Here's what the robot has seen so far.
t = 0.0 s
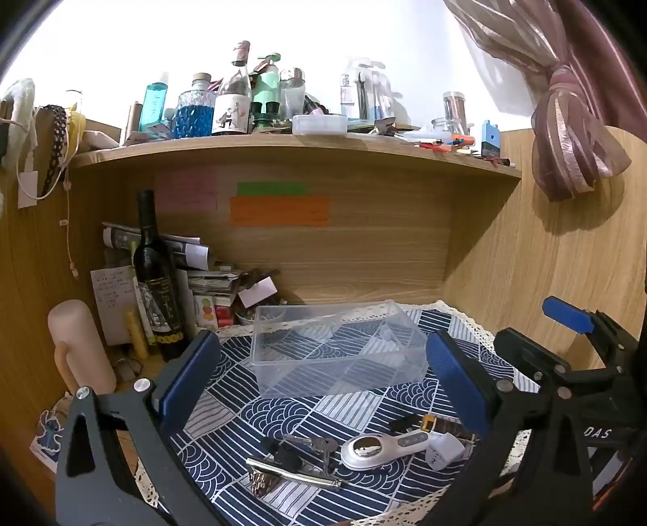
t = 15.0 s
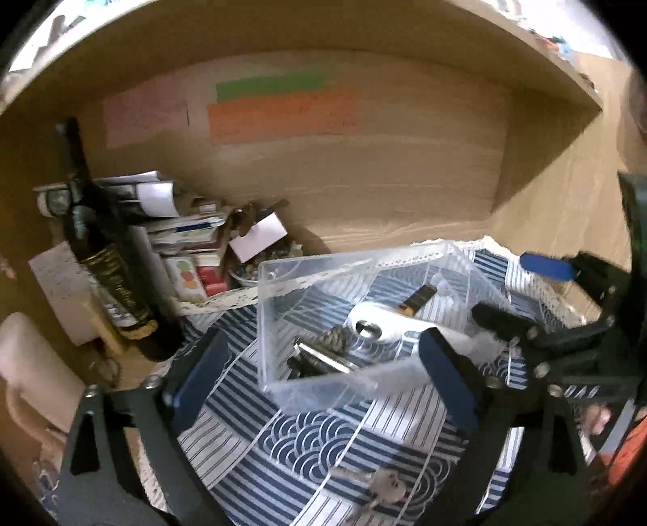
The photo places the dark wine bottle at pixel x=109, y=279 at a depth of 16.8 cm.
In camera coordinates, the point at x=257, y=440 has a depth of 17.5 cm.
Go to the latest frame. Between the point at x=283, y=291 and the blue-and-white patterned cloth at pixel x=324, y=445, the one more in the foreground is the blue-and-white patterned cloth at pixel x=324, y=445.
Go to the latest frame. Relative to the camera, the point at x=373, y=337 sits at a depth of 25.9 cm.
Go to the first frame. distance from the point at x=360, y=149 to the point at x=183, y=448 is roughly 41.9 cm
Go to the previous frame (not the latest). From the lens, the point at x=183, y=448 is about 19.3 cm away.
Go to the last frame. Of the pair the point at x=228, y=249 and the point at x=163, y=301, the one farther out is the point at x=228, y=249.
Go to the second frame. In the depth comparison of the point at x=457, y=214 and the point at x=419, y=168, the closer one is the point at x=419, y=168.
